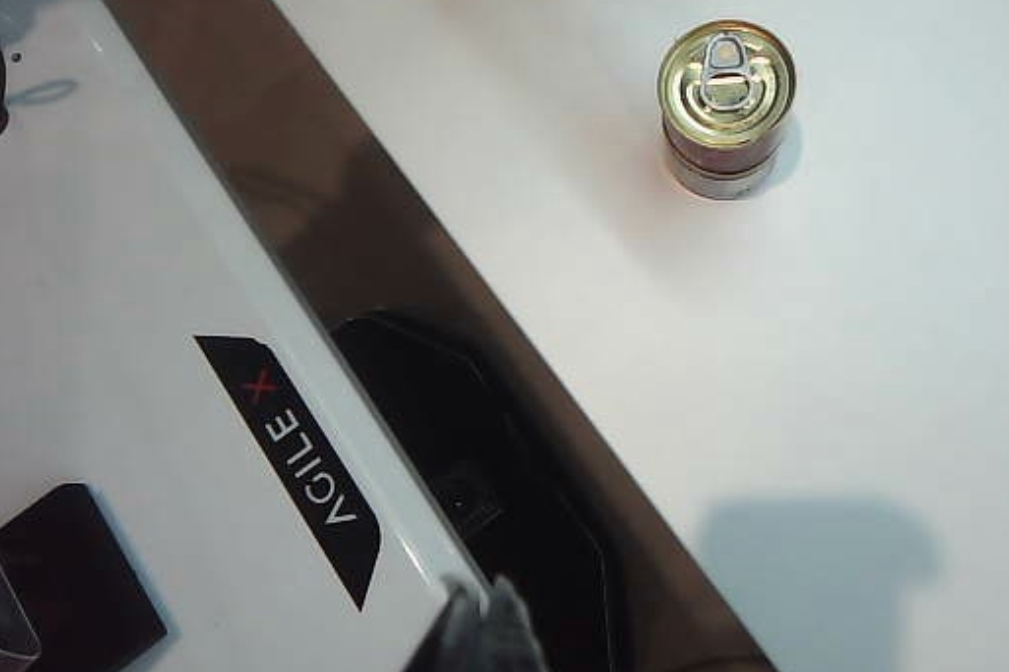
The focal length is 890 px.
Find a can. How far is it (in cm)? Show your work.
Pixel: (728, 77)
Endpoints: (661, 109), (789, 109)
Size in pixels = 789 - 661 = 128 px
Real size ≈ 5.0 cm
Distance = focal length · real size / size in pixels = 890 · 5.0 / 128 = 34.8 cm
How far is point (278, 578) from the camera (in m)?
0.400
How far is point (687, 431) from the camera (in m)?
0.394
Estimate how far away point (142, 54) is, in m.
0.479
